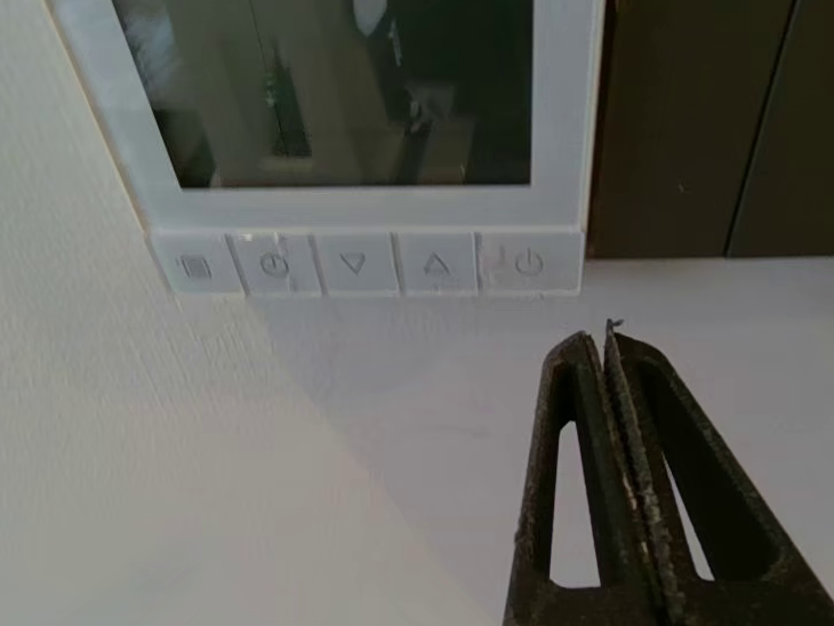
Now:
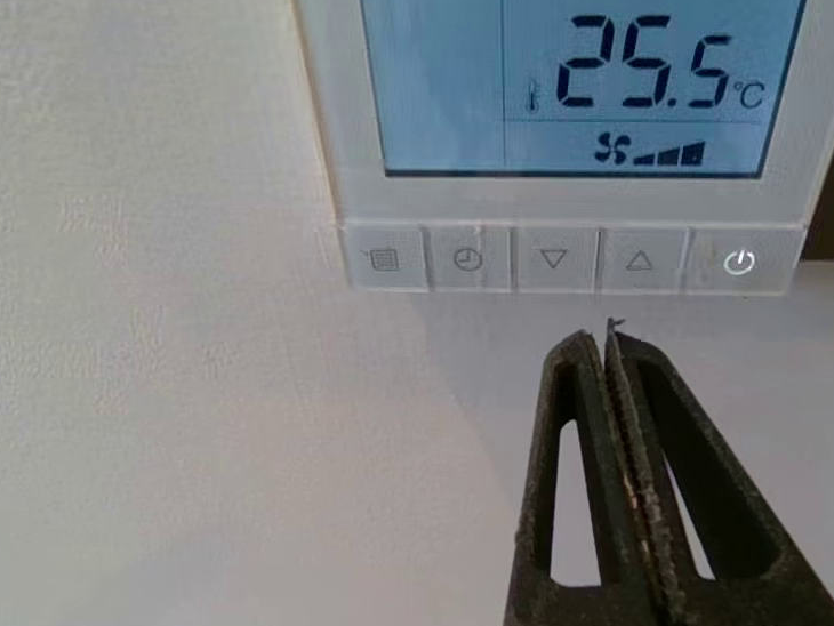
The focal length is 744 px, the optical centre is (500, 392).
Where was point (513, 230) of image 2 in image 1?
[311, 237]
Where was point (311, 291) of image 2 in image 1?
[152, 297]
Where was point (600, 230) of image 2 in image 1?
[392, 236]
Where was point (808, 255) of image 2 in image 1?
[594, 256]
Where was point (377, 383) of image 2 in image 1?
[232, 383]
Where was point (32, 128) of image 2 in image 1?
out of view
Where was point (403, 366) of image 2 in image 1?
[254, 366]
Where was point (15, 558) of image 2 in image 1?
out of view
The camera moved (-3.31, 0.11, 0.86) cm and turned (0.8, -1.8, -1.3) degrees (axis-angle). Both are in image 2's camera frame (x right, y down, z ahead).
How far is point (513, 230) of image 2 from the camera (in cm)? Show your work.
In image 1: (311, 237)
Lens distortion: small
Corrected for the turn = (311, 237) rotated by (-0.8, 1.8, 1.3) degrees = (340, 245)
Parallax in x = 340 − 513 = -173 px
Pixels from centre = 340 − 500 = -160 px
Depth = (focal length × move right − pixels from centre × move ahead) ÷ parallax = (744 × (-3.31) − (-160) × 0.86) ÷ (-173) = (-2462.64 − (-137.6)) ÷ (-173) = -2325.04 ÷ (-173) = 13.4 cm
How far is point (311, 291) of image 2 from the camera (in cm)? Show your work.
In image 1: (152, 297)
Lens distortion: small
Corrected for the turn = (152, 297) rotated by (-0.8, 1.8, 1.3) degrees = (183, 301)
Parallax in x = 183 − 311 = -128 px
Pixels from centre = 183 − 500 = -317 px
Depth = (focal length × move right − pixels from centre × move ahead) ÷ parallax = (744 × (-3.31) − (-317) × 0.86) ÷ (-128) = (-2462.64 − (-272.62)) ÷ (-128) = -2190.02 ÷ (-128) = 17.1 cm
